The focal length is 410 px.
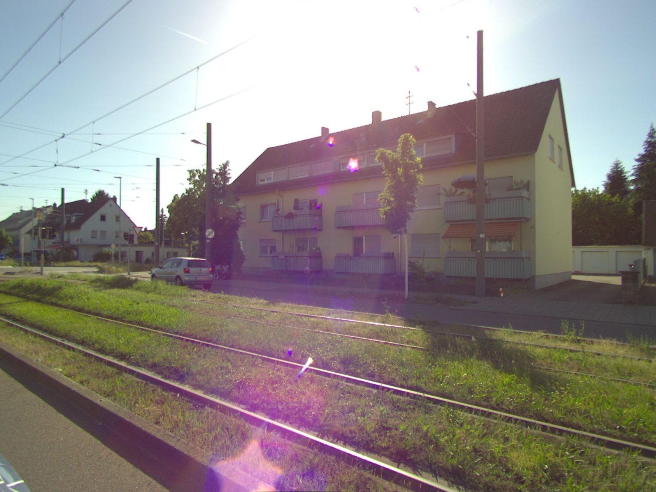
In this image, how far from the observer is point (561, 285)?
2441cm

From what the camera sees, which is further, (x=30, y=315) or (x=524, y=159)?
(x=524, y=159)

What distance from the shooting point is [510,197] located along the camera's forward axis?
20025 millimetres

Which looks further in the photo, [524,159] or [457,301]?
[524,159]

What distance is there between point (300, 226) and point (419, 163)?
1419 cm

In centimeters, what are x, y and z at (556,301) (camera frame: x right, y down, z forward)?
(800, 189, 1480)

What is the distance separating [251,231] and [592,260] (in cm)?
3314

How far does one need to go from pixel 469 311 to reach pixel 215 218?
22.3 meters

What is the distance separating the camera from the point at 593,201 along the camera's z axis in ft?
144

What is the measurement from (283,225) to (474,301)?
658 inches

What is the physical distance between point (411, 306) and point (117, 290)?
11871 millimetres

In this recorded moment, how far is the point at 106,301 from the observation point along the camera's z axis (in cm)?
1116

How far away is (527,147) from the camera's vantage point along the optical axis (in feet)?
68.0

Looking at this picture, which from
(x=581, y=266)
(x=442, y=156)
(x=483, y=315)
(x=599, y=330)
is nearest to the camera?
(x=599, y=330)

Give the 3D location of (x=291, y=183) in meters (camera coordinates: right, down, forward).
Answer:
(-2.76, -4.58, 30.74)

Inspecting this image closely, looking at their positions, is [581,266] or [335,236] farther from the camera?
[581,266]

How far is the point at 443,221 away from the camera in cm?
2190

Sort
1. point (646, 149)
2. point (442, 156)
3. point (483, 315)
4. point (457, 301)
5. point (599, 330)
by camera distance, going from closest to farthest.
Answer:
point (599, 330) → point (483, 315) → point (457, 301) → point (442, 156) → point (646, 149)

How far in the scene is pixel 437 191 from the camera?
2378 cm

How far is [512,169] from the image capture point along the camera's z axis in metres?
21.3

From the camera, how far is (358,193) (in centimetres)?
2690

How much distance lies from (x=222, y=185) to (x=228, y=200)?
1.18 meters

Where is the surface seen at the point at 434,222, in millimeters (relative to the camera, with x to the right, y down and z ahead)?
(6061, -1340, 23692)
